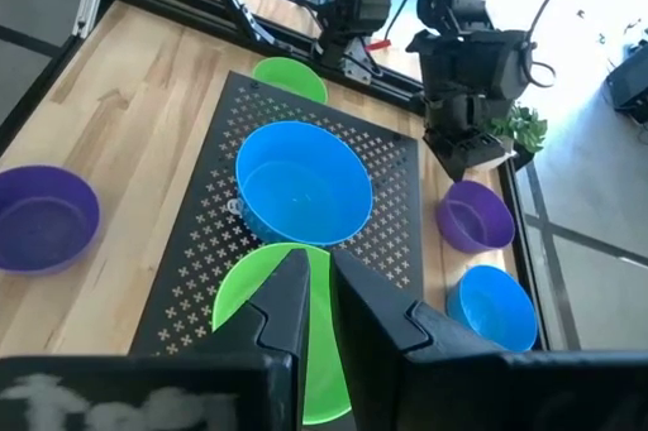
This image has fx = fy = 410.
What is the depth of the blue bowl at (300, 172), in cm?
34.8
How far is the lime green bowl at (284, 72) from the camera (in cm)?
63.8
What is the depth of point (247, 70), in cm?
67.3
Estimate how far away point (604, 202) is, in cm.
238.6
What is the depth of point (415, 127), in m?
0.744
